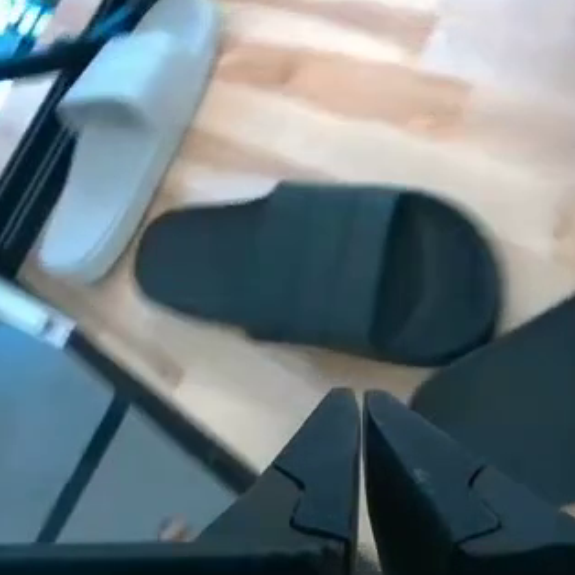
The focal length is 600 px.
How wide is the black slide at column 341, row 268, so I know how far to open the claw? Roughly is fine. 9 cm wide.
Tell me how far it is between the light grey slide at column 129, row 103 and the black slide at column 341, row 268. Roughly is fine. It comes to 24 cm.
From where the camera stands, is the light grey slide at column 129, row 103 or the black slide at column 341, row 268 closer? The black slide, it seems.
